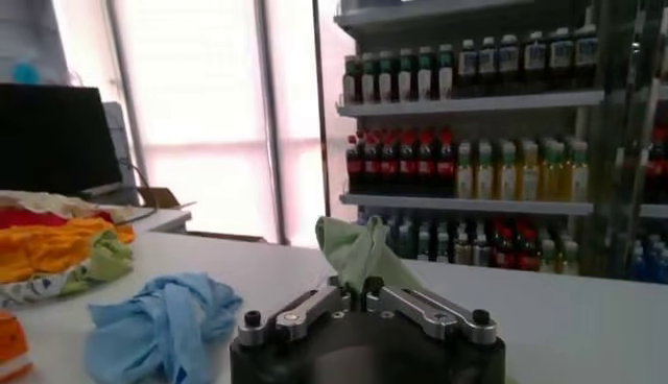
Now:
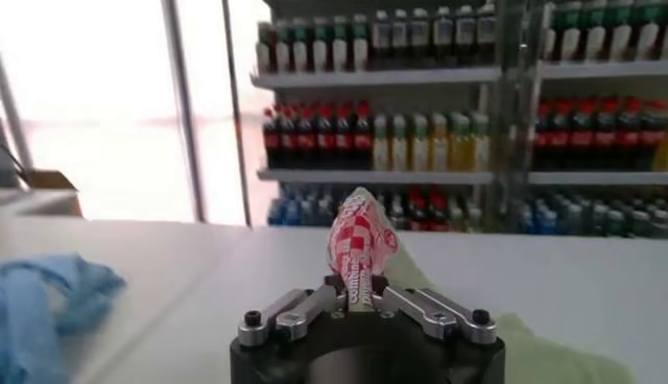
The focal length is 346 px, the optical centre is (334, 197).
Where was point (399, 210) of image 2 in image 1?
[483, 239]
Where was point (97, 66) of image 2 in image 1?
[202, 98]
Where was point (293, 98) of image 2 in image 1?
[376, 125]
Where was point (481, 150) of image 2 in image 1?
[579, 178]
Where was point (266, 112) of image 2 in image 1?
[351, 139]
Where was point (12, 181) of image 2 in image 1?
[133, 195]
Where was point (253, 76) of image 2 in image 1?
[338, 106]
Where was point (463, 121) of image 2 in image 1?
[558, 147]
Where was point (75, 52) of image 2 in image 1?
[185, 88]
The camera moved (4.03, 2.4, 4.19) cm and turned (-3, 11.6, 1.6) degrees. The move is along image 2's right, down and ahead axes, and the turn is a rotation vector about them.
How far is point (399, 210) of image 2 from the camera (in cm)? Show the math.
Same point in image 1: (483, 239)
Lens distortion: small
Without the rotation = (483, 239) rotated by (3, -11.6, -1.6) degrees = (406, 216)
Shift in x = 406 - 399 = 7 px, too small to triangulate
Depth: about 133.2 cm
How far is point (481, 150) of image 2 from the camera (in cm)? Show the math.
Same point in image 1: (579, 178)
Lens distortion: small
Without the rotation = (579, 178) rotated by (3, -11.6, -1.6) degrees = (486, 158)
Shift in y = 158 - 150 = 8 px, too small to triangulate
Depth: about 122.7 cm
